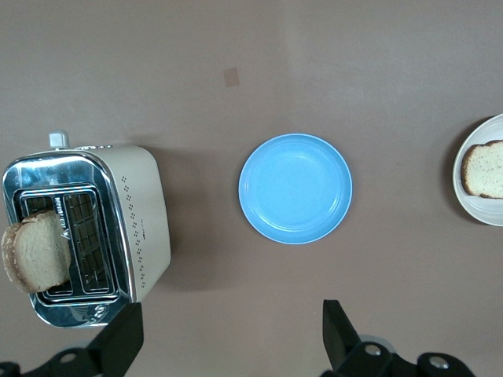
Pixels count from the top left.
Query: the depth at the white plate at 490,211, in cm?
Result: 53.6 centimetres
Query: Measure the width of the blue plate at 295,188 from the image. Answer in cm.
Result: 19.7 centimetres
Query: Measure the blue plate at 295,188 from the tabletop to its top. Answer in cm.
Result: 1.8 centimetres
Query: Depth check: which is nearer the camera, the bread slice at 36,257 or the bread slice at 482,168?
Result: the bread slice at 36,257
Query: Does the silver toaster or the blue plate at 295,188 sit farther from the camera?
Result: the blue plate
